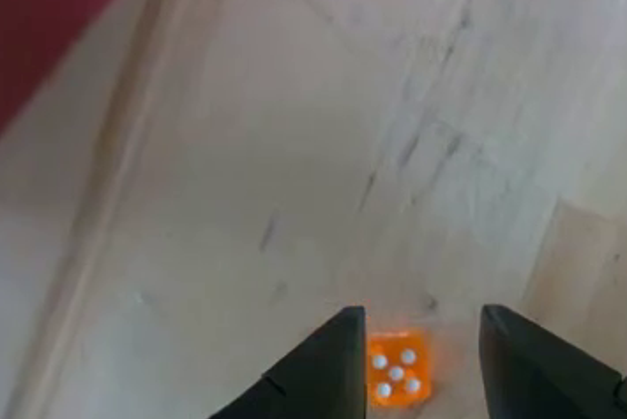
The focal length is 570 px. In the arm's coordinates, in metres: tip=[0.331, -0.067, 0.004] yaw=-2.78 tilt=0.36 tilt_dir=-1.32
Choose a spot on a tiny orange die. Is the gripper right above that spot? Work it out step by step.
Tiny orange die: pixel (398, 370)
Going straight down, the gripper lands at: (417, 311)
Gap right in the picture ~ -0.006 m
Gap up in the picture ~ -0.012 m
Picture right, in the arm's axes = (cos(yaw), sin(yaw)) = (cos(-2.78), sin(-2.78)) = (-0.935, -0.354)
Picture up, in the arm's axes = (-sin(yaw), cos(yaw)) = (0.354, -0.935)
Move = gap right * picture right + gap up * picture up = -0.006 * (-0.935, -0.354) + (-0.012) * (0.354, -0.935) = (0.001, 0.013) m
New position = tip + move = (0.331, -0.067) + (0.001, 0.013) = (0.332, -0.054) m
Distance to move = sqrt(0.001**2 + 0.013**2) = 0.013 m
Lined up (within 0.02 m)? 0.013 < 0.02, so yes
